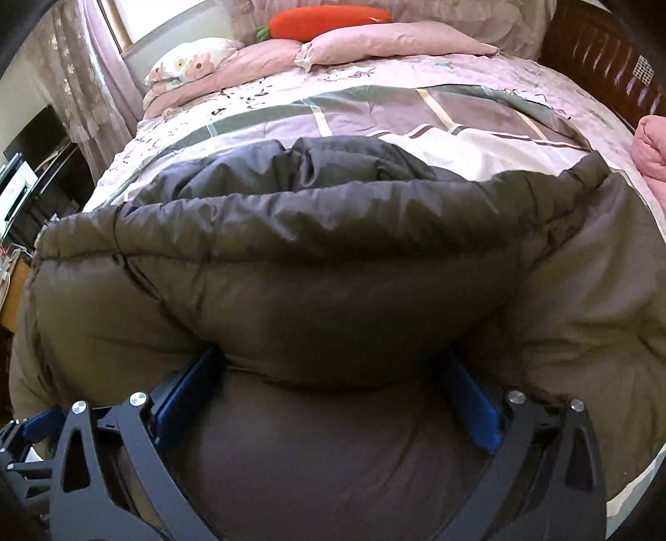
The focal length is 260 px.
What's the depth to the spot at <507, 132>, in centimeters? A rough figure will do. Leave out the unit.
29
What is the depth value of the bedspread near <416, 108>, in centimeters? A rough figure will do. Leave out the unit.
35
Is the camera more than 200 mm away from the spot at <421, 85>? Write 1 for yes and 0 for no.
1
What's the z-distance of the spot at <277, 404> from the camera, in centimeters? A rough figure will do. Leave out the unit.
9
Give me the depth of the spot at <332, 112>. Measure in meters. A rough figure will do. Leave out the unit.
0.39
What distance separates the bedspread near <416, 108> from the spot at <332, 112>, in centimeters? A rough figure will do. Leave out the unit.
15
